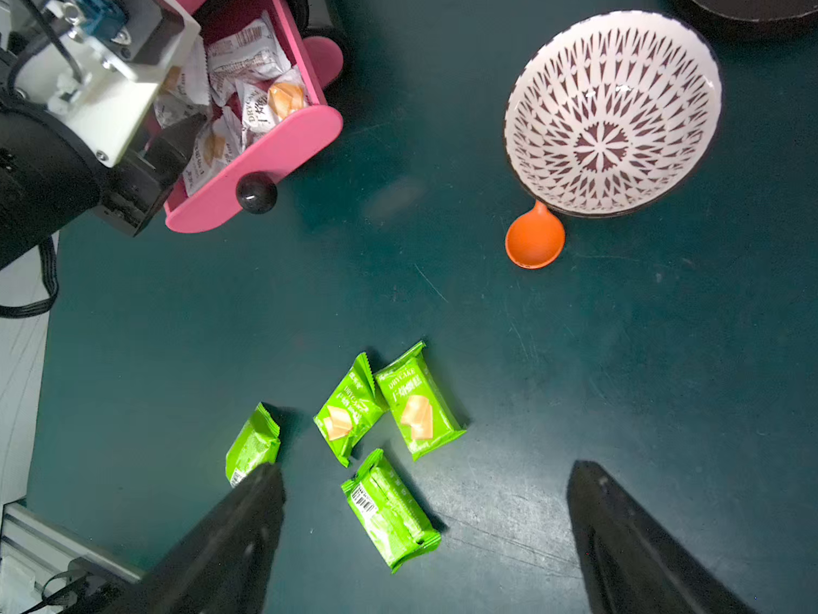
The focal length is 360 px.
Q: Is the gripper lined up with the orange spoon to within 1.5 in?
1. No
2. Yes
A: 1
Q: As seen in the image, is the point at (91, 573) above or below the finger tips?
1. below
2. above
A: 1
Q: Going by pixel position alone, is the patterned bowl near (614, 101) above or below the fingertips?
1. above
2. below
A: 1
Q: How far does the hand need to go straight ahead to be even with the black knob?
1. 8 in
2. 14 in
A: 1
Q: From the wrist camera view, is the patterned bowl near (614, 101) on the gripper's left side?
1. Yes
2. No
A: 2
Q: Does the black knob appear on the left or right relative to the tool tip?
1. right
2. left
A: 2
